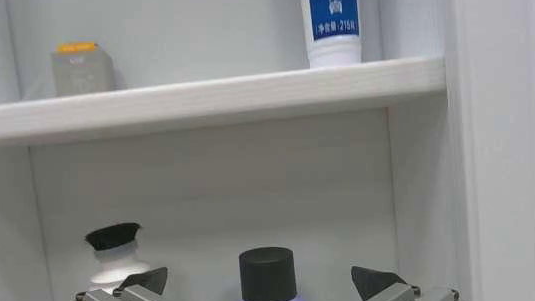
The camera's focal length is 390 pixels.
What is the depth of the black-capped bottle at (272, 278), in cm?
23.4
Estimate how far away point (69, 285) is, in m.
0.298
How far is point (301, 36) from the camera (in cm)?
27.9
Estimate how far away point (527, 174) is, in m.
0.175
